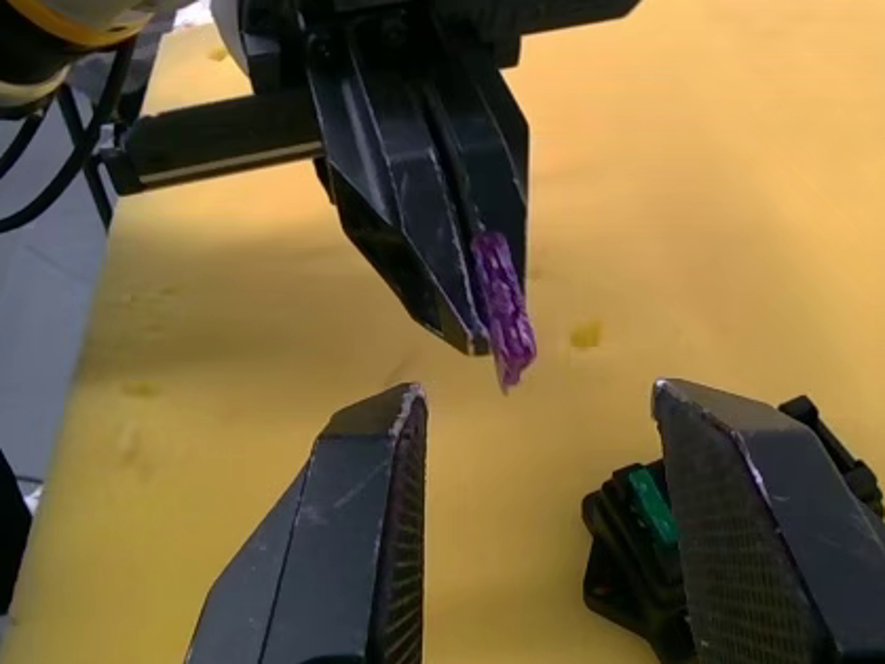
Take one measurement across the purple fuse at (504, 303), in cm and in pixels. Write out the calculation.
Physical size ≈ 2.2 cm
Endpoints: (489, 233), (519, 374)
Size in the image = √((519 - 489)² + (374 - 233)²) = 144 px
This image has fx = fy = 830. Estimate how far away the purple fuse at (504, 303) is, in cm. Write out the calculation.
Distance from the camera = focal length · physical size / size in the image = 830 · 2.2 / 144 = 12.7 cm
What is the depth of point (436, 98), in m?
0.146
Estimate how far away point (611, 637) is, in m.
0.203
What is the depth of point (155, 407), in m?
0.273
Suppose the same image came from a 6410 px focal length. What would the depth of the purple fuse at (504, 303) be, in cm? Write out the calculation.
Distance from the camera = focal length · physical size / size in the image = 6410 · 2.2 / 144 = 97.9 cm
